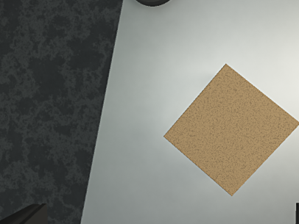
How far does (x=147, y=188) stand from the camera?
0.394 metres

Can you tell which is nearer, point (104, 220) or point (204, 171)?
point (204, 171)

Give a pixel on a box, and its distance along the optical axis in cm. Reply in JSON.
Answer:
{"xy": [230, 129], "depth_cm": 26.7}

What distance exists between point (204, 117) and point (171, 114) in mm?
111

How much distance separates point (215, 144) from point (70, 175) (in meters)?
1.200

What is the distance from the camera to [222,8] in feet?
1.166

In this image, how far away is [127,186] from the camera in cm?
40.2

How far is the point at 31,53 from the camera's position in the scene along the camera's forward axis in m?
1.337

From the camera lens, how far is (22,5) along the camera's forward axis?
1337mm

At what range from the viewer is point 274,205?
0.350 metres

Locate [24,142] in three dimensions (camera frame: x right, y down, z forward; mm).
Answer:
(-706, 170, 1369)

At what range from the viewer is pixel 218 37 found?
358 millimetres

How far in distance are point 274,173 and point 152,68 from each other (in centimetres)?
25.3

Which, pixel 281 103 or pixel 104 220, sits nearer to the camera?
pixel 281 103

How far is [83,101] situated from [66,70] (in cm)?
18.8

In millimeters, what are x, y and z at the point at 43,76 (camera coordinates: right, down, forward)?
(-585, -196, 1326)

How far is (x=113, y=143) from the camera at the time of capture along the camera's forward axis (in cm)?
40.4

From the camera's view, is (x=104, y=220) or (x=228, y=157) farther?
(x=104, y=220)
